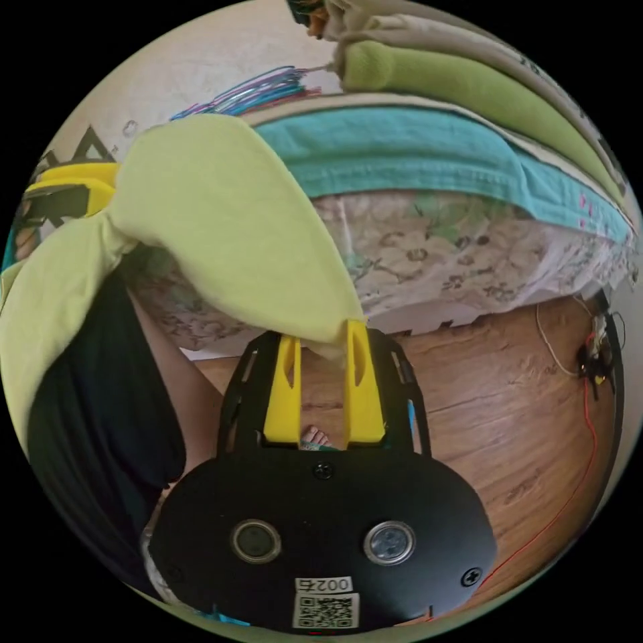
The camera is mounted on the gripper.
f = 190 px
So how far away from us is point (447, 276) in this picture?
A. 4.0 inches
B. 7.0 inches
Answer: B
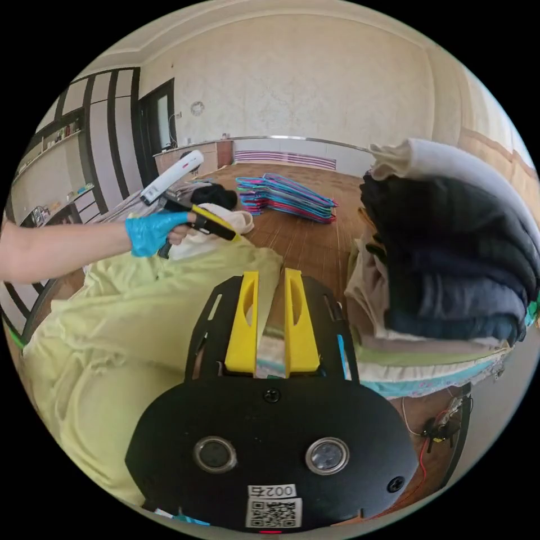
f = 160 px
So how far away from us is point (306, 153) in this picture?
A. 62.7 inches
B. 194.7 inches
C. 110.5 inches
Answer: A
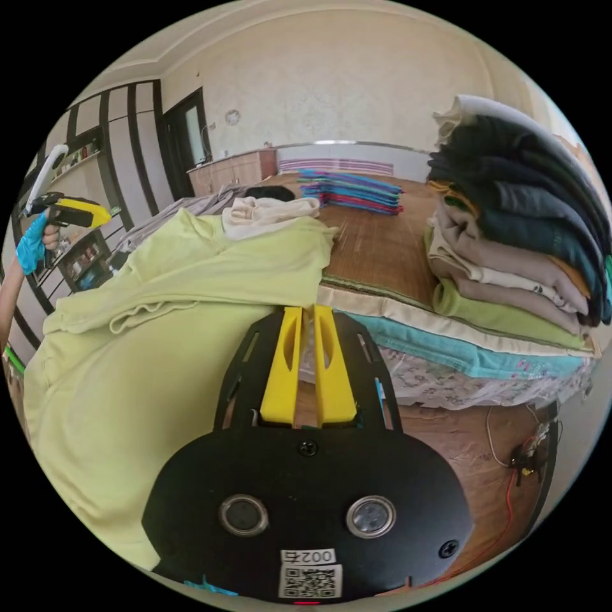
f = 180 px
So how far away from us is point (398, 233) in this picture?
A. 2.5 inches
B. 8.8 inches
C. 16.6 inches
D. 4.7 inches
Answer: C
